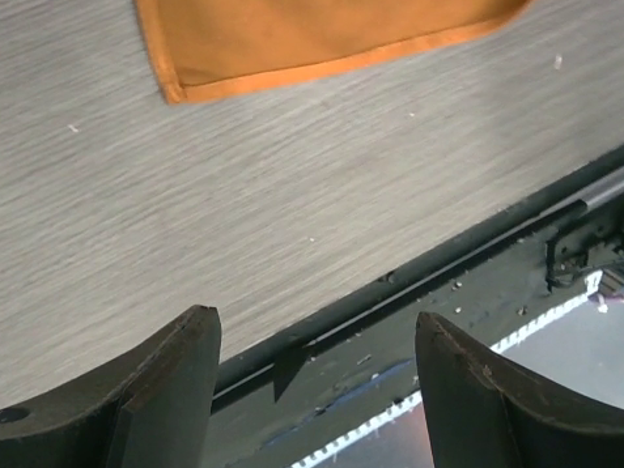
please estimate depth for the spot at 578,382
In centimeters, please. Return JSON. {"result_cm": 59.8}
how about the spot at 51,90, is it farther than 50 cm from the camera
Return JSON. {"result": false}
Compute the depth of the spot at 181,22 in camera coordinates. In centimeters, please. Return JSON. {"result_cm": 22.1}
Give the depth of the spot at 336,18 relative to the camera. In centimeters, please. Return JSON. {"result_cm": 24.9}
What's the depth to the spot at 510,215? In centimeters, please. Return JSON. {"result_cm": 40.4}
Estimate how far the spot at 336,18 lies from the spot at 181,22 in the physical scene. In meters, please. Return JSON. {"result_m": 0.074}
